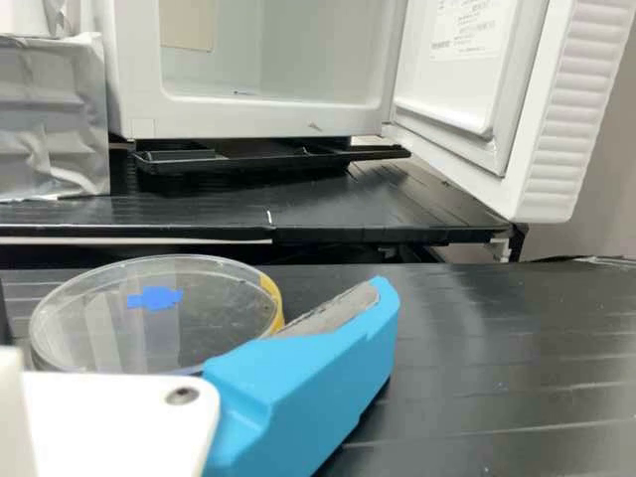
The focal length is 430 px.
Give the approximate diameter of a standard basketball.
About 24 cm
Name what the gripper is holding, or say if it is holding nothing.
Nothing
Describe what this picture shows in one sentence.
A blue gripper finger and a round clear dish with a blue mark sit over a black slatted surface, with an open white appliance on a raised black shelf behind.
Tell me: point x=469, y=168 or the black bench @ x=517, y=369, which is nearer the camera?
The black bench @ x=517, y=369.
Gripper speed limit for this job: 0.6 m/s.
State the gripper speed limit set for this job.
0.6 m/s
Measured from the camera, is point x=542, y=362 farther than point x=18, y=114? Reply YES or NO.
NO.
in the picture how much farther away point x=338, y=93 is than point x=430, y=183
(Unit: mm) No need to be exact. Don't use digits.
One hundred eighteen millimetres.
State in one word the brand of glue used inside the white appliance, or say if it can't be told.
Unknown
